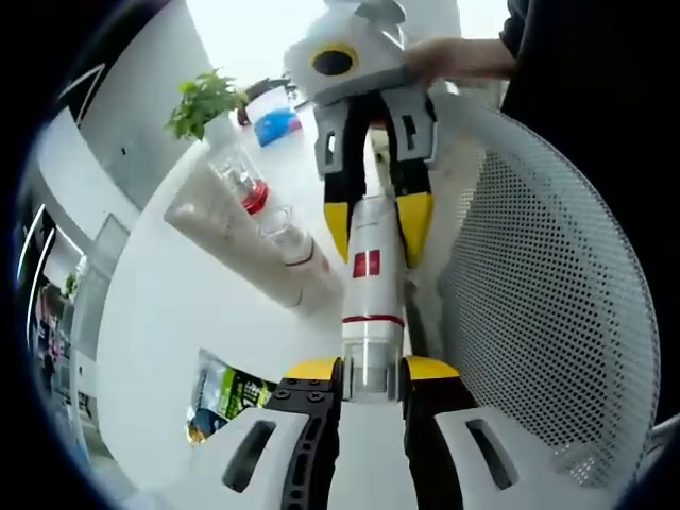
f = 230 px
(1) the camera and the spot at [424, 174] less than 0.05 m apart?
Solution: No
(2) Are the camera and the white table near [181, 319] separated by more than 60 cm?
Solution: No
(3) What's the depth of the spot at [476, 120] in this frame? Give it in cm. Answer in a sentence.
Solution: The spot at [476, 120] lies at roughly 15.4 cm from the camera.
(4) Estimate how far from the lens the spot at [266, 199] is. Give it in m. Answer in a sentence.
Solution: The spot at [266, 199] has a depth from the camera of 0.177 m.
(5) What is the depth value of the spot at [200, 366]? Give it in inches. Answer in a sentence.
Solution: The range from the camera to the spot at [200, 366] is 9.2 in.
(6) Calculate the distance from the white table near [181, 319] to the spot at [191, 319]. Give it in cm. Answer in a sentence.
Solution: A straight line from the white table near [181, 319] to the spot at [191, 319] would be 3.6 cm long.
